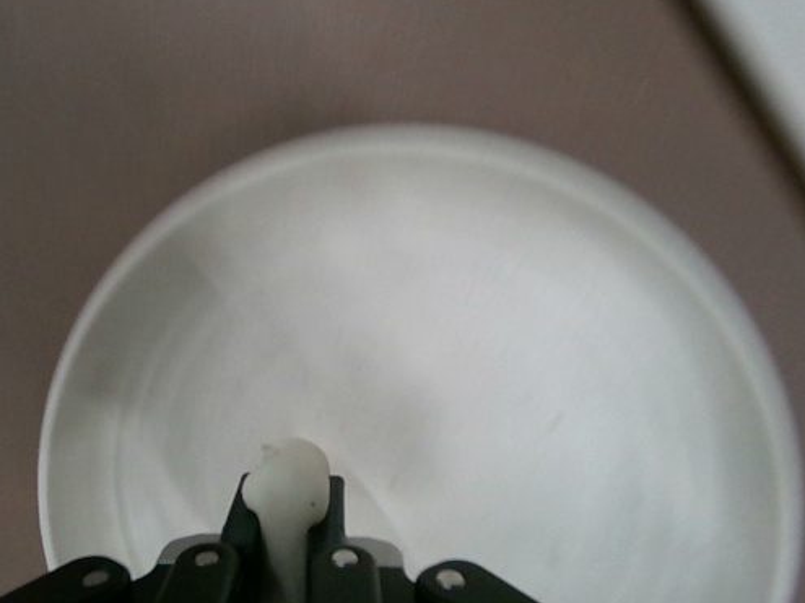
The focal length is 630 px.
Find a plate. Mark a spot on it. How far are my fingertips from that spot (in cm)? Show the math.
Where the fingertips would meet: pixel (290, 537), depth ~ 16.4 cm
Plate: pixel (540, 394), depth ~ 17.9 cm
Forward = object depth - fingertip depth = 17.9 - 16.4 = 1.5 cm
Right of the fingertips ~ 7.0 cm
Down from the fingertips ~ -3.5 cm
Straight-line distance = sqrt(forward**2 + right**2 + down**2) = sqrt(1.5**2 + 7.0**2 + (-3.5)**2) = 8.0 cm
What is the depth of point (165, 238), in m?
0.173
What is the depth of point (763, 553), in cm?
16.7
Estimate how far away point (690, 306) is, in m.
0.169
